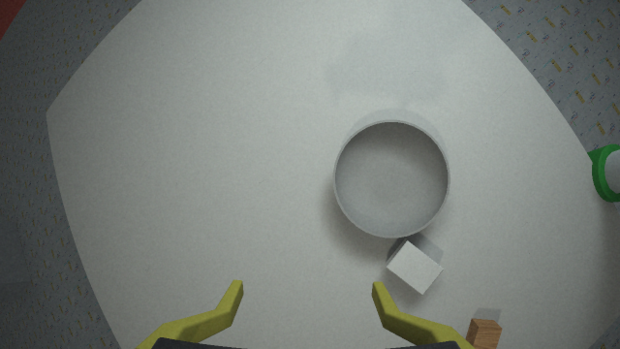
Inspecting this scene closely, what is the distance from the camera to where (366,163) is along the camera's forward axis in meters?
0.41

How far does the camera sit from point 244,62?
1.558ft

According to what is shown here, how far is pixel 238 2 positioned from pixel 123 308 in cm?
62.6

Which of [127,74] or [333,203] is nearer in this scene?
[333,203]

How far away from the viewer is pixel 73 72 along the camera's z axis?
1.54 metres

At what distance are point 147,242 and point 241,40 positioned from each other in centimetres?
39.0

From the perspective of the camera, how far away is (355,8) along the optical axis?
1.455 feet

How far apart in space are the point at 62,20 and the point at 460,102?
2.91 meters

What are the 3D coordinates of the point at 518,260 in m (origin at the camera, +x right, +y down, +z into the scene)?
(0.289, 0.119, 0.342)

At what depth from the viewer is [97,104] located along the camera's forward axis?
557 mm

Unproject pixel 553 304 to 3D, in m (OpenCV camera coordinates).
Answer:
(0.357, 0.191, 0.317)

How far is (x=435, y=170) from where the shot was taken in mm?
369

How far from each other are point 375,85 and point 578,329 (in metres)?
0.50

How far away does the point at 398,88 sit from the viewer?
412 mm

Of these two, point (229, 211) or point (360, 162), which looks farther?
point (229, 211)

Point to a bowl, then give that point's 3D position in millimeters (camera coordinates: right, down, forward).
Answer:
(391, 178), at (109, 6, 395)

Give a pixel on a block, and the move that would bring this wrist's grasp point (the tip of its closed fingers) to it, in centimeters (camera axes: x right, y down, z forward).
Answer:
[414, 267], offset (12.8, 5.4, 19.8)

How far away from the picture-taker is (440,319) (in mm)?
358

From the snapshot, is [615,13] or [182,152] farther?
[615,13]
